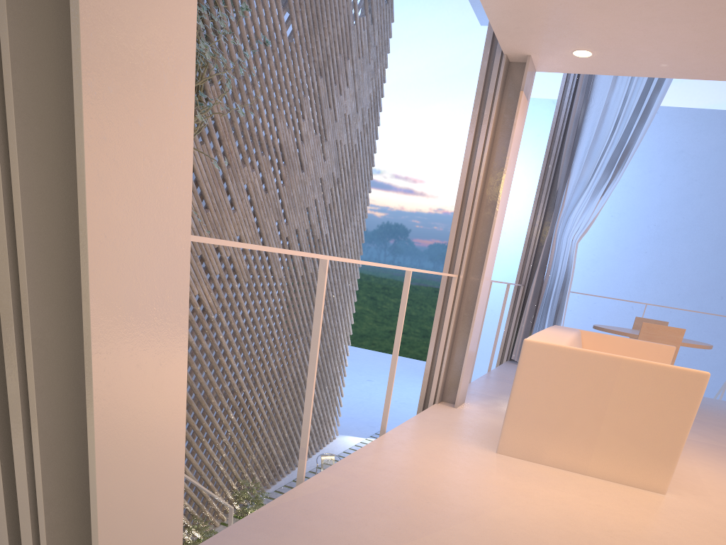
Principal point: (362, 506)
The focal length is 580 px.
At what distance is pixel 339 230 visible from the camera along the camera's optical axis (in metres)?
5.09

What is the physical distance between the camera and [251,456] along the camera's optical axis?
445 cm

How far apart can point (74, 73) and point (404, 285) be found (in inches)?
51.0

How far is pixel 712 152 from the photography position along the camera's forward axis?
318 inches

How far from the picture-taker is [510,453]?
180 centimetres

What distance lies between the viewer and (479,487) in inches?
59.0

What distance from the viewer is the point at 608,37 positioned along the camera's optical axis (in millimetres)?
1661

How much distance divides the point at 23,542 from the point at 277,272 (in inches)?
150

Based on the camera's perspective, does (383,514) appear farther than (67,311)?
Yes

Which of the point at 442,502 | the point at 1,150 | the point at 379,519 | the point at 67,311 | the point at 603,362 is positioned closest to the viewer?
the point at 1,150

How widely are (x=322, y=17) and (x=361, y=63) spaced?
893 millimetres

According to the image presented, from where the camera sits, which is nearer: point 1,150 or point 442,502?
point 1,150

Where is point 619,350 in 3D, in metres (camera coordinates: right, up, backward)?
(1.08, 0.66, -2.45)

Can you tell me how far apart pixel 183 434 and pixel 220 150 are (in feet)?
9.79

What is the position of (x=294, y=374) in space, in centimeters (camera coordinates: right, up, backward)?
(-57, 111, -487)

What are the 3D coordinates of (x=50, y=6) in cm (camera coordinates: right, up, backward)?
(-28, 45, -52)

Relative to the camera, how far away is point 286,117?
374 cm

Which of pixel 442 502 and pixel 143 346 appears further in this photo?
pixel 442 502

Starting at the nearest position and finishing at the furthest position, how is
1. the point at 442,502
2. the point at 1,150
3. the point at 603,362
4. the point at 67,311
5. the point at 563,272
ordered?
the point at 1,150
the point at 67,311
the point at 442,502
the point at 603,362
the point at 563,272

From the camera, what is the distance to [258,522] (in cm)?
112

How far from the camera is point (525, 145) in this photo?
29.1 ft

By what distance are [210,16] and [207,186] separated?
74 cm

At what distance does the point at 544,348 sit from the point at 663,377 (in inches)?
12.8
